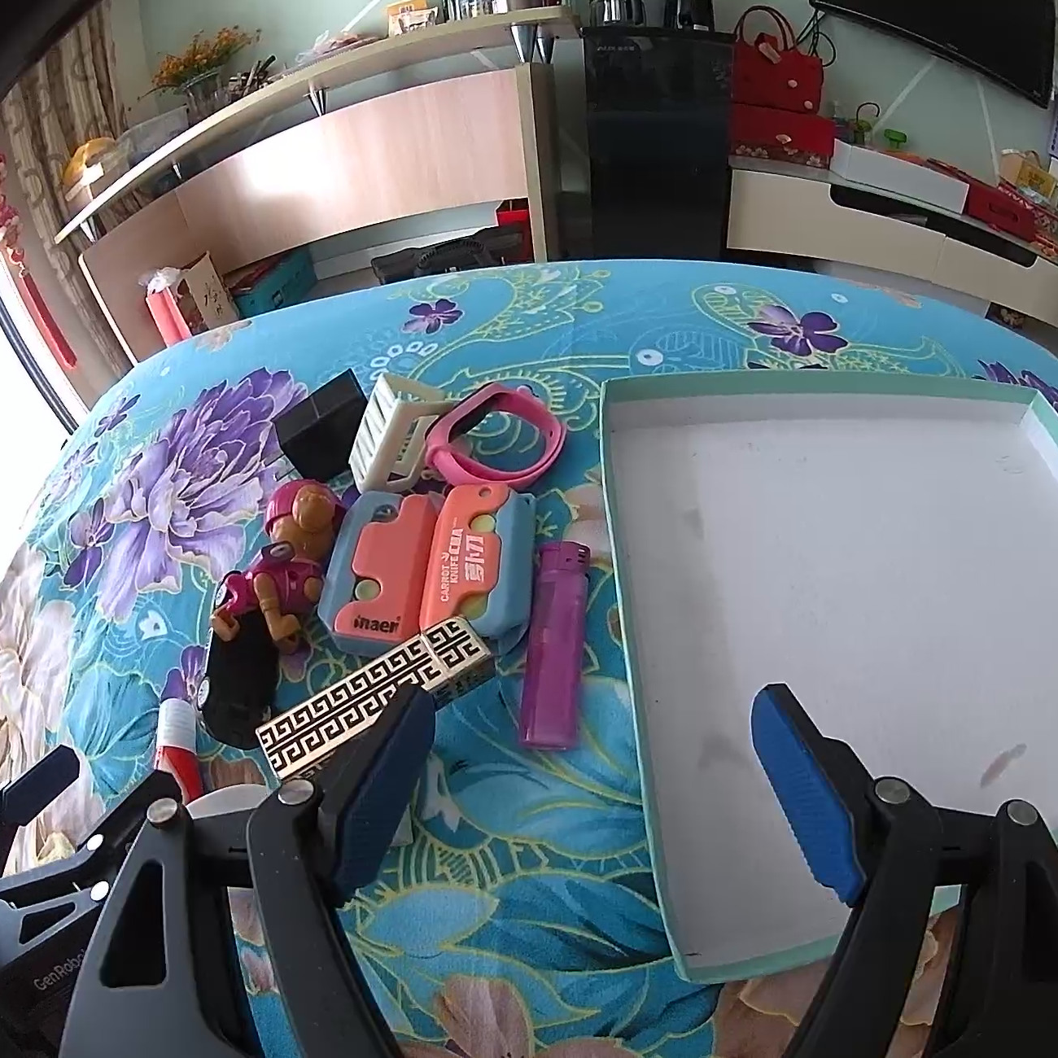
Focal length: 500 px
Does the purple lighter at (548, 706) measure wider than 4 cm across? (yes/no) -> No
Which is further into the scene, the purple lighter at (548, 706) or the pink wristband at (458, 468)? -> The pink wristband
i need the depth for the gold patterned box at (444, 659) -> 149 mm
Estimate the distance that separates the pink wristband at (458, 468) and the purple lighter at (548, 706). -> 105 mm
